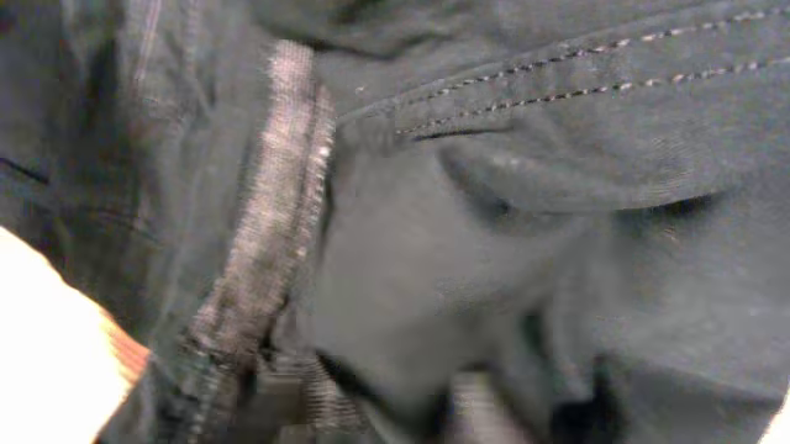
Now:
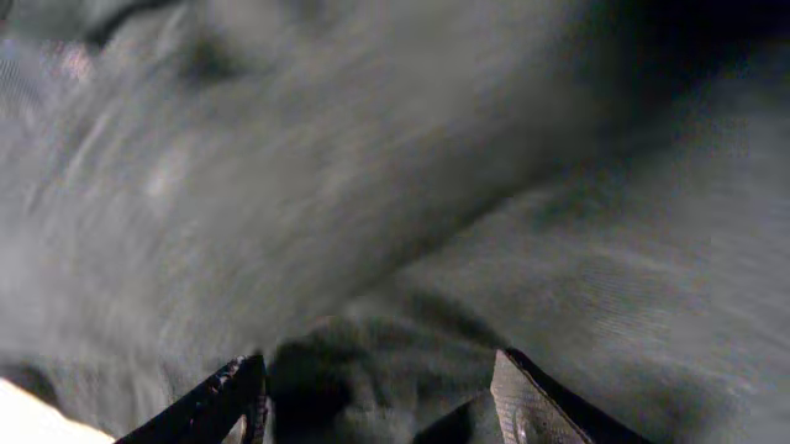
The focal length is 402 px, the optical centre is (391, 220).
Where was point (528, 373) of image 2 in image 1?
on the gripper
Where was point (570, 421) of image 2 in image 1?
on the gripper
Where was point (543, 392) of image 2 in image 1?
on the gripper
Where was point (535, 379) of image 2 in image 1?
on the gripper
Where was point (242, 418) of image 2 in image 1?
on the gripper
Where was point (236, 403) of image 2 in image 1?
on the gripper
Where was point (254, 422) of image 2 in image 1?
on the gripper
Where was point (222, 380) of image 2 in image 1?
on the gripper
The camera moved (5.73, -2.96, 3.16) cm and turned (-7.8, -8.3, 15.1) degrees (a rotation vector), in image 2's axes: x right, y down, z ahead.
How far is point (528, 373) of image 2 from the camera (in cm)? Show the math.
Match in image 1: it moves with the camera, so can't triangulate
Estimated depth ≈ 7.8 cm
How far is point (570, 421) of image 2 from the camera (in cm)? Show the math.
Match in image 1: it moves with the camera, so can't triangulate
Estimated depth ≈ 6.1 cm
